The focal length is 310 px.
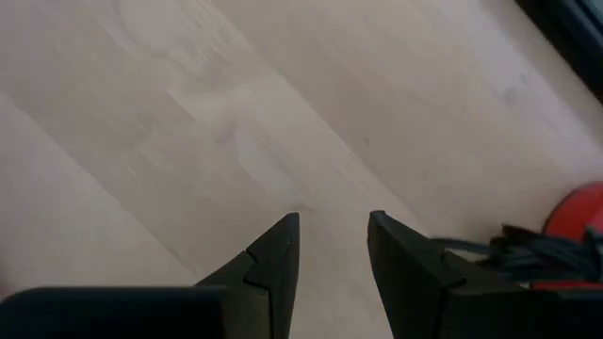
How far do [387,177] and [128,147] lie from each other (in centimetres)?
12.6

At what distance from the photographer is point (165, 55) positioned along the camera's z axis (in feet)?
0.467

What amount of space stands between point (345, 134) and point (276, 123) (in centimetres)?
3.6

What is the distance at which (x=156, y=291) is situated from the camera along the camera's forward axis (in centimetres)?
3.5

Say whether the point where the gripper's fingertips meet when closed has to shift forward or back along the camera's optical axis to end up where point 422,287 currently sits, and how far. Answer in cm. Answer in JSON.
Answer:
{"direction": "back", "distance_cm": 4.3}

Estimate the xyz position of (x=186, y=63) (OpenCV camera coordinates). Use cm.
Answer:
(-5.6, -5.1, 14.4)

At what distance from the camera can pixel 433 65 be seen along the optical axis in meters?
0.178

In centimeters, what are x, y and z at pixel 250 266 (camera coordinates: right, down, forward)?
(-1.1, 2.0, 6.5)

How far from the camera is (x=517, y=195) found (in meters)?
0.180

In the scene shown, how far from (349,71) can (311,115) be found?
34 mm

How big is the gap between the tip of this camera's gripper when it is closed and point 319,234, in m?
0.041

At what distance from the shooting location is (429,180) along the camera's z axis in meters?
0.167

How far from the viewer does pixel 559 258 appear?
5.84 inches

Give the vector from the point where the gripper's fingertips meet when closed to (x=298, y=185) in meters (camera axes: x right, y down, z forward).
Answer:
(-0.013, -0.011, 0.040)

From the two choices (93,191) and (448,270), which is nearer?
(448,270)

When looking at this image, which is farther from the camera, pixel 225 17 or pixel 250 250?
pixel 225 17

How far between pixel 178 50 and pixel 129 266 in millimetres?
101

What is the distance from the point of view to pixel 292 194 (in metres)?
0.148

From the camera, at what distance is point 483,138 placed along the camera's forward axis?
179 millimetres

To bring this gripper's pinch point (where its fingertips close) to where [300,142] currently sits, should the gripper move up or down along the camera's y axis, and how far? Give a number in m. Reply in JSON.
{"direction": "up", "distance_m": 0.033}

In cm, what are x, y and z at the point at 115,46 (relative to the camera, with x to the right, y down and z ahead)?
(-8.6, -5.7, 13.8)

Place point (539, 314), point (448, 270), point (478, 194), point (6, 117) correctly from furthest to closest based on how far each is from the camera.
1. point (478, 194)
2. point (6, 117)
3. point (448, 270)
4. point (539, 314)

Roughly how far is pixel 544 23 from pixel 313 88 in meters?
0.168

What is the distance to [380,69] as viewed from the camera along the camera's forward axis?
0.553 feet

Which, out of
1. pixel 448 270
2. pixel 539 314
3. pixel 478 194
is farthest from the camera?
pixel 478 194

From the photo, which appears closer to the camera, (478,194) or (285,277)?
(285,277)

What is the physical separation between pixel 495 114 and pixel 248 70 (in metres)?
0.149
